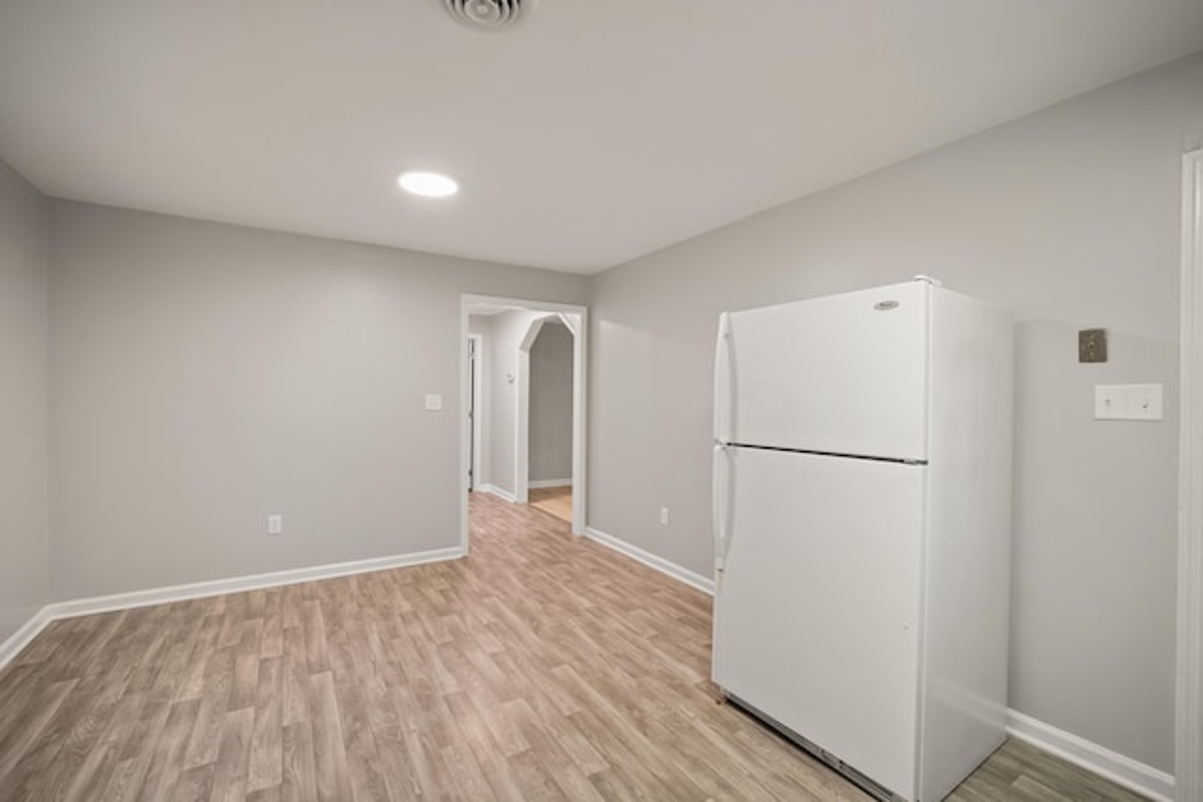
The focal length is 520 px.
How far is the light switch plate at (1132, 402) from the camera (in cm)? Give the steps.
Endpoints: (1093, 402), (1163, 402)
Physical size ≈ 23.8 cm
Apparent size = 1163 − 1093 = 70 px
Distance = focal length × physical size ÷ apparent size = 520 × 23.8 ÷ 70 = 176.8 cm
